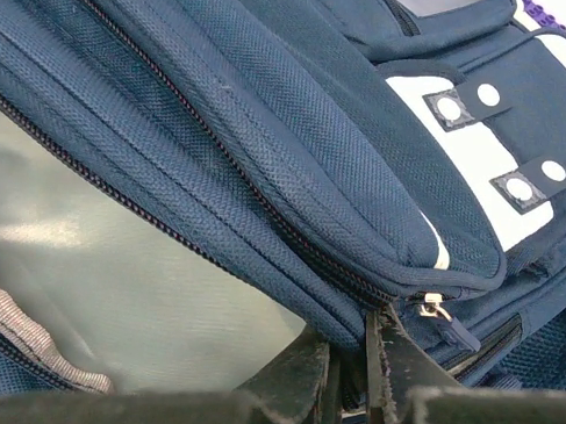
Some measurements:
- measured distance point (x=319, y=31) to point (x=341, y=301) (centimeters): 17.6
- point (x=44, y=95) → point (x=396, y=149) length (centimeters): 15.3
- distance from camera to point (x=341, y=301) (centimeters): 11.4
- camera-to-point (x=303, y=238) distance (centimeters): 11.2
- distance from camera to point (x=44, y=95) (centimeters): 10.7
